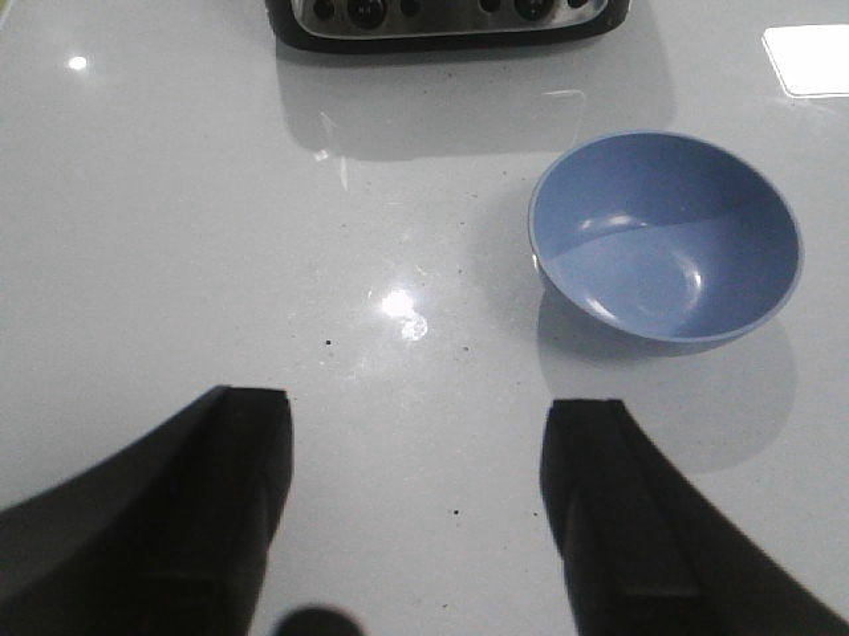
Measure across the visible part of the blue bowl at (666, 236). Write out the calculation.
Actual span ≈ 13.2 cm
Opposite edges: (532, 197), (797, 277)
Span in the image = √((797 − 532)² + (277 − 197)²) = 277 px
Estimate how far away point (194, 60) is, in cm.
50.4
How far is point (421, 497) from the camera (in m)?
0.322
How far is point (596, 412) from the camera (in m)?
0.105
